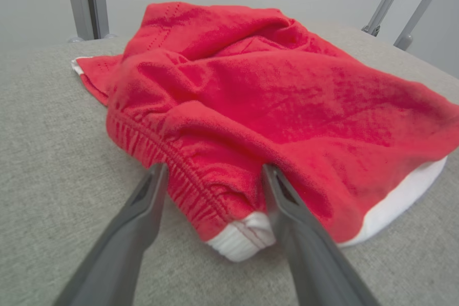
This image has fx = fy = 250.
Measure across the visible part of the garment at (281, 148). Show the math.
Real size ≈ 24.6 cm
Endpoints: (102, 56), (402, 211)
Size in the image = √((402 − 102)² + (211 − 56)²) = 338 px
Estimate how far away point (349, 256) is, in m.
0.132
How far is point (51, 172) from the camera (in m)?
0.131
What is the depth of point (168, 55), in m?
0.123
